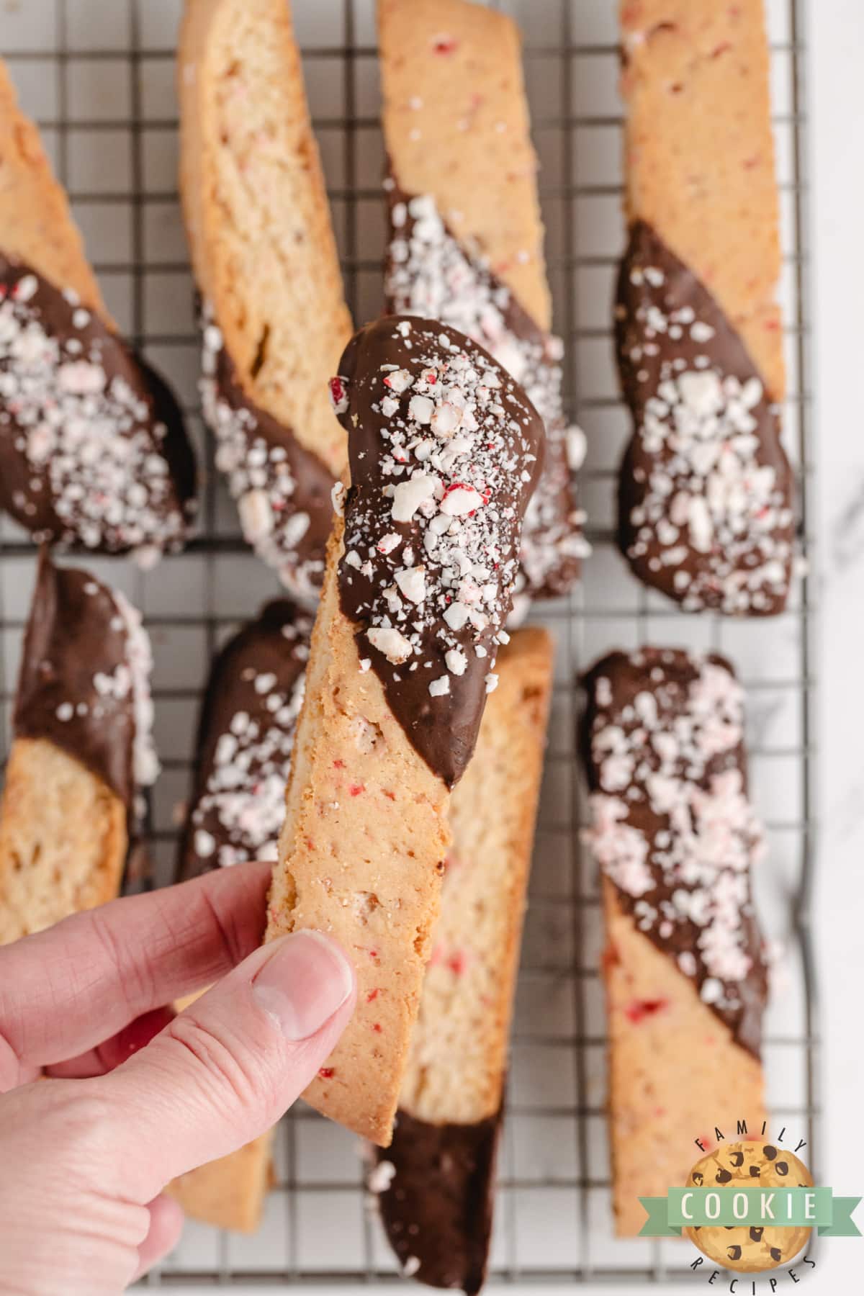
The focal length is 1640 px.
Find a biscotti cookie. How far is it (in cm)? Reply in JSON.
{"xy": [398, 674], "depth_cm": 25.0}
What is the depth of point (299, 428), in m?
0.358
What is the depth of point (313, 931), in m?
0.260
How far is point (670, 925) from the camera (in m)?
0.362
